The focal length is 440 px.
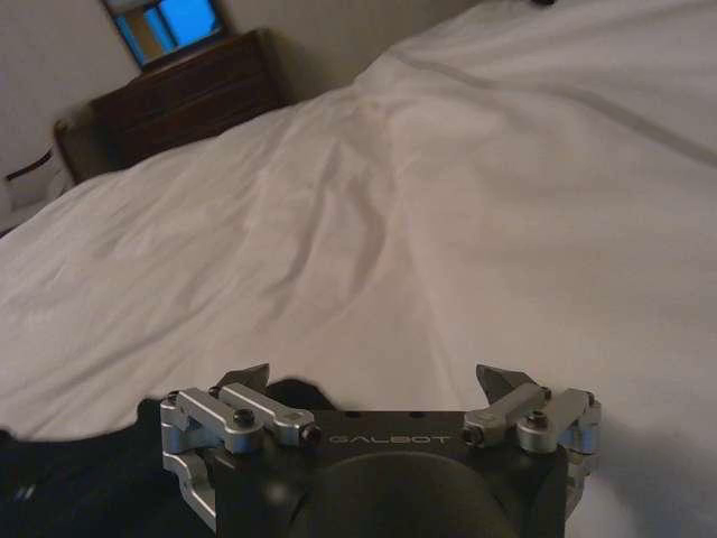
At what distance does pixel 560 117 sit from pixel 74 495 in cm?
44.7

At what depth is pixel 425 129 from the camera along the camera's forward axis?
1.683 ft

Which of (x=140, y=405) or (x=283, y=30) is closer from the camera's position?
(x=140, y=405)

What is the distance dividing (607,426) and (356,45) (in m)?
3.341

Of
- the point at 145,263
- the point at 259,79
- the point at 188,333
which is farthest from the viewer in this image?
the point at 259,79

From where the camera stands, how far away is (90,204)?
1184 millimetres

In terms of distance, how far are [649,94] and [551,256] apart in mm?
161

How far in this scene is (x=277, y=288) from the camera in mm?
464

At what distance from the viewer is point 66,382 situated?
460 millimetres

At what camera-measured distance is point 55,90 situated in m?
3.112

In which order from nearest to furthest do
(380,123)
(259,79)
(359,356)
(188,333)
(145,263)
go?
(359,356) < (188,333) < (145,263) < (380,123) < (259,79)

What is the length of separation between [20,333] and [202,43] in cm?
298.8

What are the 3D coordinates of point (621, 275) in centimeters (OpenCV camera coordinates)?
(12.6, 0.1, 20.4)

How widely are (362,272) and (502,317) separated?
219 mm

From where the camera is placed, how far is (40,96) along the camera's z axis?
312.8 cm

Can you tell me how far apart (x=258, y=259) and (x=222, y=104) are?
2558 mm

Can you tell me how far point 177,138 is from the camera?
285.7 centimetres

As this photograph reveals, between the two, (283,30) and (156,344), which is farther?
(283,30)

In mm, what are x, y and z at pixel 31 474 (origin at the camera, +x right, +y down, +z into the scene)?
(-259, 163, 351)

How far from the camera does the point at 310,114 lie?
3.522 ft

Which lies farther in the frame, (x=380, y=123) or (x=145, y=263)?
(x=380, y=123)

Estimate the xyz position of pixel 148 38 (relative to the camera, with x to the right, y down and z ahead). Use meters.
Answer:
(-1.394, -1.589, 2.961)

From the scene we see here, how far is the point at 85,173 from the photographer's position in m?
2.765
